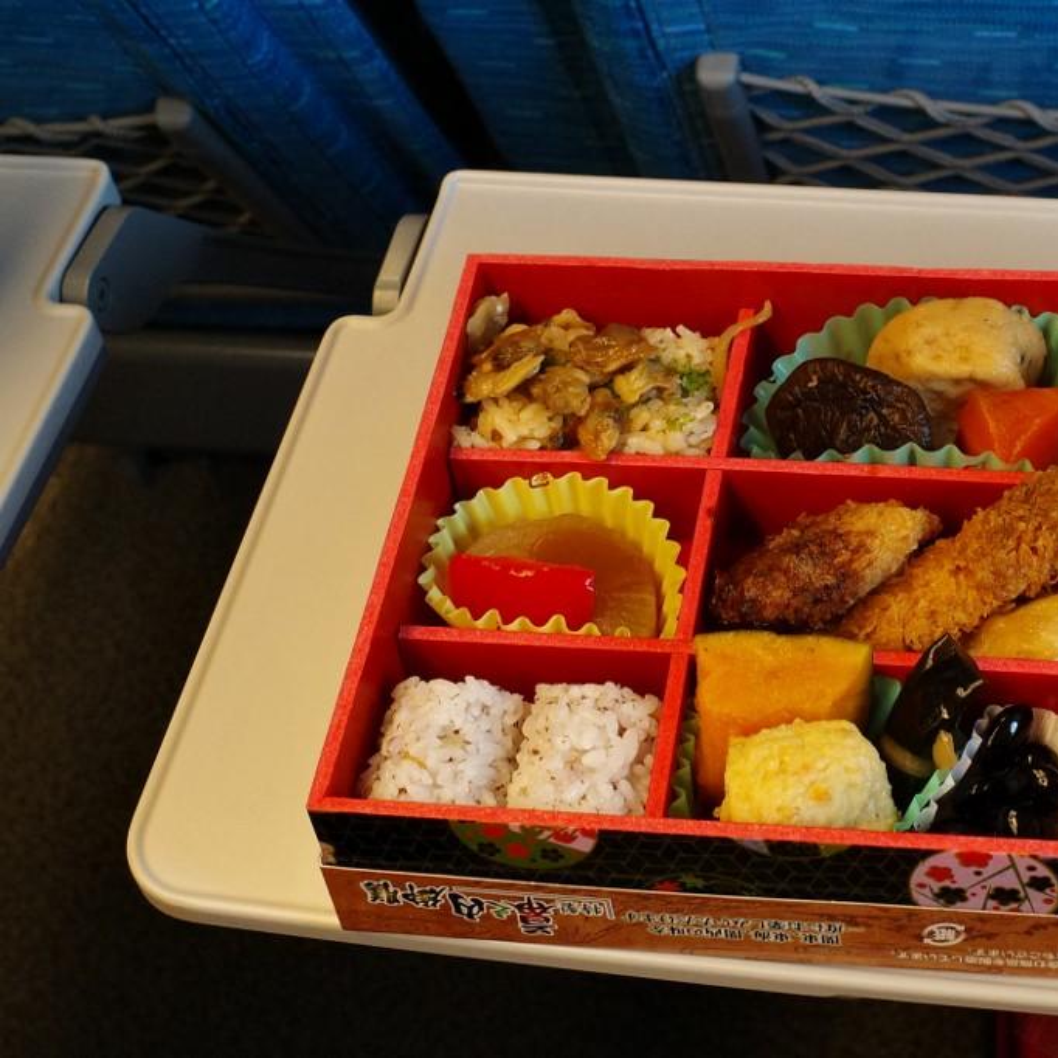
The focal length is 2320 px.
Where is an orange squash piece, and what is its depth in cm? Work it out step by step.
Pixel: (771, 689)
Opposite edges: (700, 720), (871, 650)
Apparent span = √((871 - 700)² + (720 - 650)²) = 185 px
Physical span ≈ 3.6 cm
Distance from the camera = focal length · physical span / apparent span = 2320 · 3.6 / 185 = 45.1 cm
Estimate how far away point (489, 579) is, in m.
0.48
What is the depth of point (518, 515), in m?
0.50
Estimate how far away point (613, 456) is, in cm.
49.1
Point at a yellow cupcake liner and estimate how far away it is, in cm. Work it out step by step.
Pixel: (537, 509)
Opposite edges: (425, 553), (670, 540)
Apparent span = √((670 - 425)² + (553 - 540)²) = 245 px
Physical span ≈ 5.2 cm
Distance from the camera = focal length · physical span / apparent span = 2320 · 5.2 / 245 = 49.2 cm
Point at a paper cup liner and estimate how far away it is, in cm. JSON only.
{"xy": [857, 345], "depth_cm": 51.5}
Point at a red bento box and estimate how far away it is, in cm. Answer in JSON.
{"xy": [880, 869], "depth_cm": 41.9}
